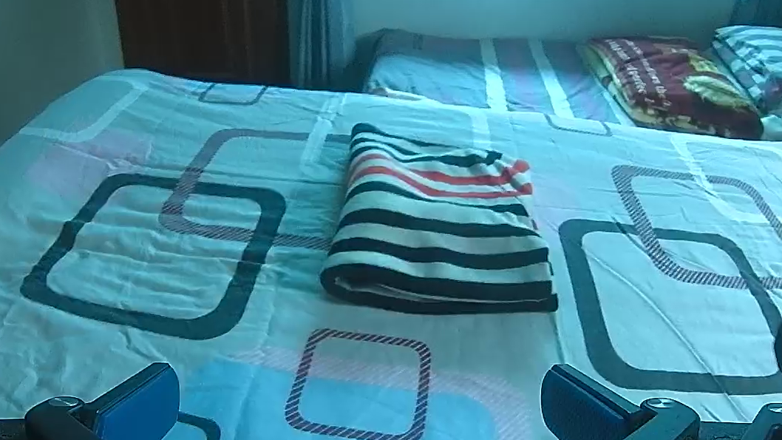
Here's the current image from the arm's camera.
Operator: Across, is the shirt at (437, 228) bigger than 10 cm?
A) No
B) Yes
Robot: B) Yes
